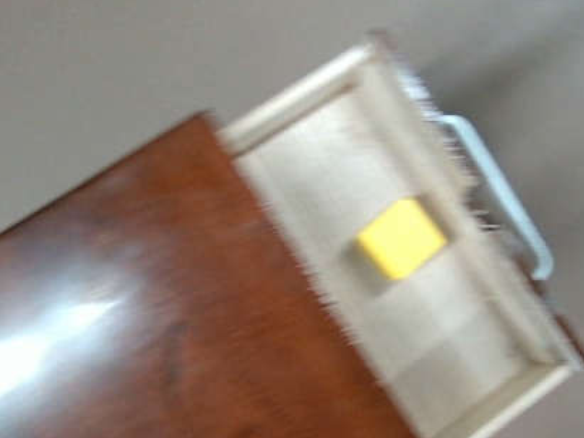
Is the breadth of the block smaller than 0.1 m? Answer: Yes
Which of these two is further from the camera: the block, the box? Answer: I think the block.
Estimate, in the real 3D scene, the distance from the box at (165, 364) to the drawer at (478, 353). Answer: ~0.269 m
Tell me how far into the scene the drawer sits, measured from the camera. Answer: 0.500 m or so.
